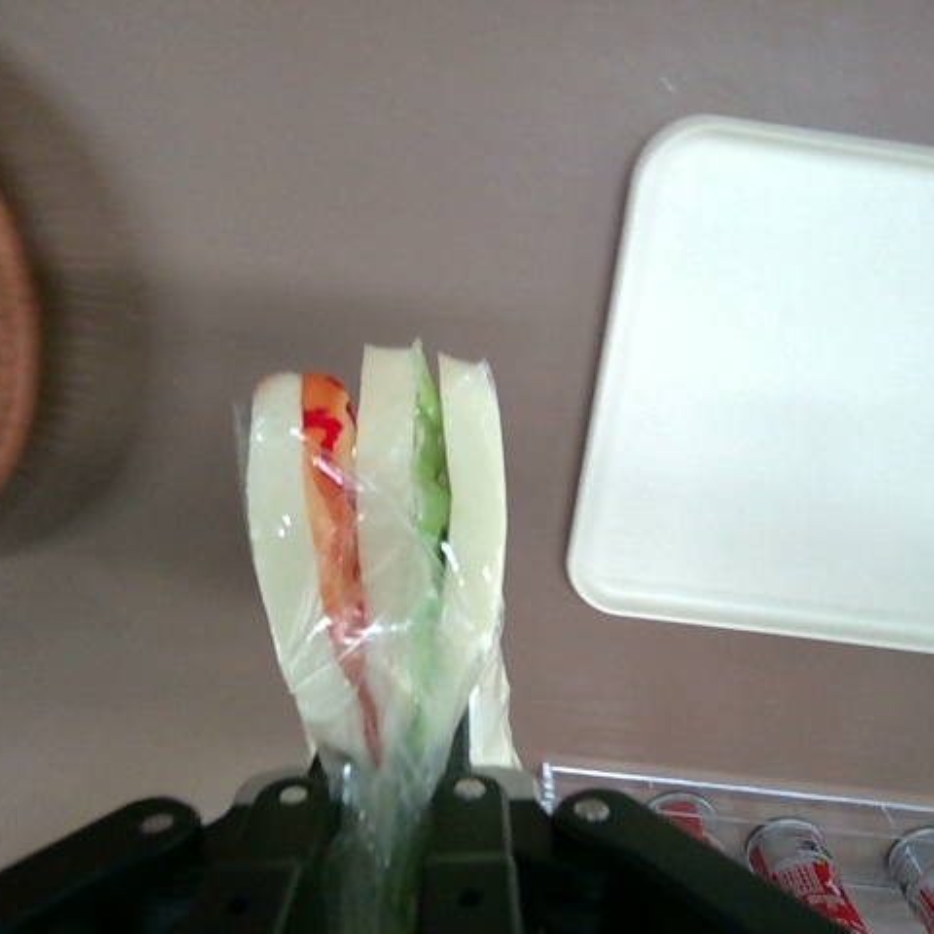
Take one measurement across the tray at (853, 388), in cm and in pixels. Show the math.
Real size ≈ 27.5 cm
Opposite edges: (841, 643), (902, 145)
Size in the image = √((902 - 841)² + (643 - 145)²) = 502 px
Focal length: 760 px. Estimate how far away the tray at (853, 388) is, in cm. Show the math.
Distance from the camera = focal length × real size / size in the image = 760 × 27.5 / 502 = 41.6 cm
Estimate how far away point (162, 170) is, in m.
0.375
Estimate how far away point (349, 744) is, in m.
0.123
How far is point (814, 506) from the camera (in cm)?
42.5
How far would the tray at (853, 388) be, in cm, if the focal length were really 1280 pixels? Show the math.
Distance from the camera = focal length × real size / size in the image = 1280 × 27.5 / 502 = 70.1 cm
